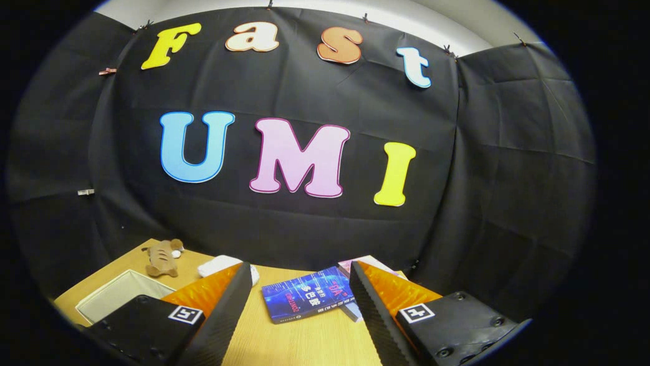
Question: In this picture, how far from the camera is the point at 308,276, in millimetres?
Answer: Approx. 588 mm.

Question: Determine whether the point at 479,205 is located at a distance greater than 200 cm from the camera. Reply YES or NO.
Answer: NO.

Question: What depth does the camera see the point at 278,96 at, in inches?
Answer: Approx. 27.2 in.

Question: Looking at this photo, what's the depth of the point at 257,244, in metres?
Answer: Approx. 0.771 m.

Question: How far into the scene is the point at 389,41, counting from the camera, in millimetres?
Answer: Approx. 720 mm.

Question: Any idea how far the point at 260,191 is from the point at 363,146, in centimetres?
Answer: Approx. 44.1 cm.

